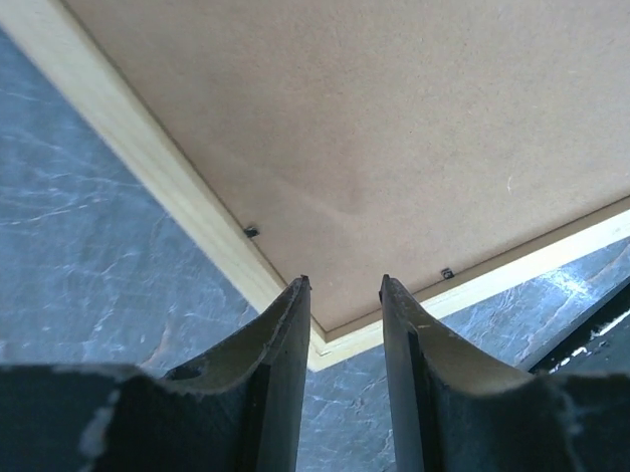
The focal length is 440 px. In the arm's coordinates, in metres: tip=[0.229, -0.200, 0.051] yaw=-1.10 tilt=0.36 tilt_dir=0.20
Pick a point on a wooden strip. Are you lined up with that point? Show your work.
Wooden strip: pixel (29, 12)
Spot straight below the gripper: (337, 233)
Error right in the image ~ -0.085 m
Error up in the image ~ 0.084 m
Image right, in the arm's axes = (cos(yaw), sin(yaw)) = (cos(-1.10), sin(-1.10)) = (0.454, -0.891)
Image up, in the arm's axes = (-sin(yaw), cos(yaw)) = (0.891, 0.454)
Move = error right * image right + error up * image up = -0.085 * (0.454, -0.891) + 0.084 * (0.891, 0.454) = (0.036, 0.114) m
Target = tip + move = (0.229, -0.200) + (0.036, 0.114) = (0.265, -0.086) m
Distance to move = sqrt(0.036**2 + 0.114**2) = 0.120 m
Lined up (within 0.02 m)? 0.120 >= 0.02, so no
